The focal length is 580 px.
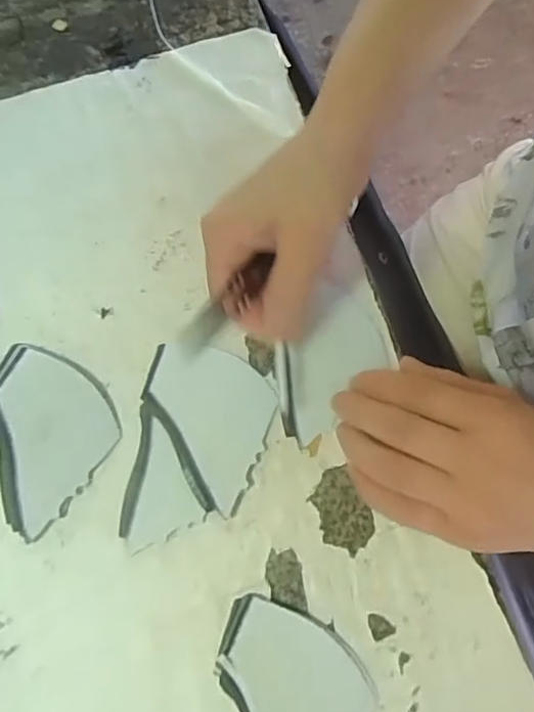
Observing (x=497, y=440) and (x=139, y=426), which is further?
(x=139, y=426)

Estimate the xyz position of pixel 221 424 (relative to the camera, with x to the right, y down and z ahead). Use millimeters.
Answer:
(-24, 35, 324)

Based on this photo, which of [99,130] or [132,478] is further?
[99,130]

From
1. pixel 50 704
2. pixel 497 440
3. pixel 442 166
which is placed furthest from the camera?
pixel 442 166

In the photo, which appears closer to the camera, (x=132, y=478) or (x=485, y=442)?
(x=485, y=442)

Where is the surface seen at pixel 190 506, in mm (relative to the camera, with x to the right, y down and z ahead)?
(-39, 76, 318)

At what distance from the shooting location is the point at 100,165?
0.378m

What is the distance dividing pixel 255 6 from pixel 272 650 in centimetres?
40.4

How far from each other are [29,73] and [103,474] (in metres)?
0.277

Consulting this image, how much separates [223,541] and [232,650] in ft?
0.158

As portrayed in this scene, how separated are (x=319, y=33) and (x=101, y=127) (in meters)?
1.127

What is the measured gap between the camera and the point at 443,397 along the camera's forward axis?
0.288 metres

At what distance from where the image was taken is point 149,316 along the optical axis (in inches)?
13.54

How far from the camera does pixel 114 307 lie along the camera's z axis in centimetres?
34.6

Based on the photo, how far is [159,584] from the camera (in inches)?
12.31

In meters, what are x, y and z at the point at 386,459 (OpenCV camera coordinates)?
(0.058, 0.048, 0.287)

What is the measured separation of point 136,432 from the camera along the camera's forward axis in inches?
13.01

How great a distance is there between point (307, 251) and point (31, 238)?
187 mm

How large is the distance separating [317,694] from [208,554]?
0.264 feet

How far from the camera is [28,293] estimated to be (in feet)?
1.156

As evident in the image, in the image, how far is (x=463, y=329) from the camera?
474 millimetres

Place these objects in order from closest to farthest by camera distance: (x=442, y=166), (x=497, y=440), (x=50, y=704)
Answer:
(x=497, y=440)
(x=50, y=704)
(x=442, y=166)

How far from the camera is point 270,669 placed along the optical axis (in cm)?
29.8
